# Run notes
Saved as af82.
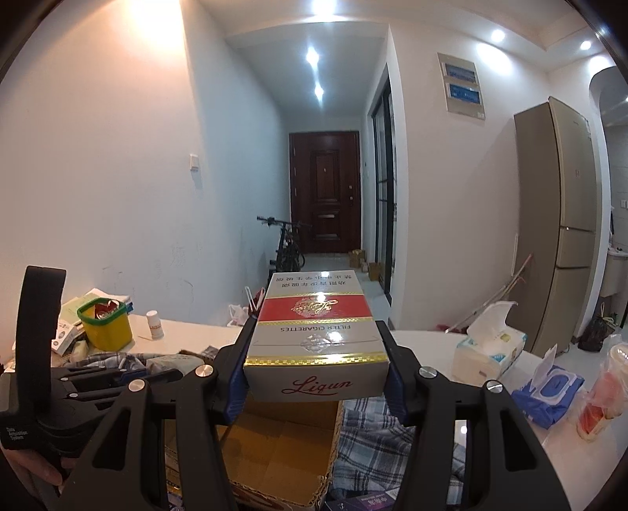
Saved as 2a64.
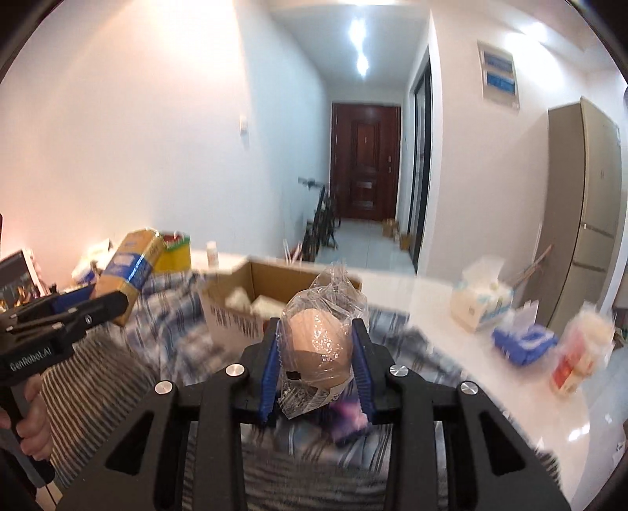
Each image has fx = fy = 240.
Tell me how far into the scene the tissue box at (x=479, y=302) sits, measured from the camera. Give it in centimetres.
37
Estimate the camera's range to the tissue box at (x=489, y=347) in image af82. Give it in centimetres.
28
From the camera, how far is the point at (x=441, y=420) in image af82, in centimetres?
5
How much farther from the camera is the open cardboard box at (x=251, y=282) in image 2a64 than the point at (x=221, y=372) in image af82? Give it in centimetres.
36
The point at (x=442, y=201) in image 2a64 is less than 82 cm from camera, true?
No
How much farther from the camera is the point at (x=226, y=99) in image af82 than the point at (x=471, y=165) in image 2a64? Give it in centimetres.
22
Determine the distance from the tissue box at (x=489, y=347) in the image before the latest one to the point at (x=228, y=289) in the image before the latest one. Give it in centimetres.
172
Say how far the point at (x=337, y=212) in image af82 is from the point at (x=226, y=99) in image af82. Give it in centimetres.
282
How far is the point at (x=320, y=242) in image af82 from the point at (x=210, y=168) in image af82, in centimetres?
291
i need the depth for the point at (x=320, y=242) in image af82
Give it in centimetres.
419
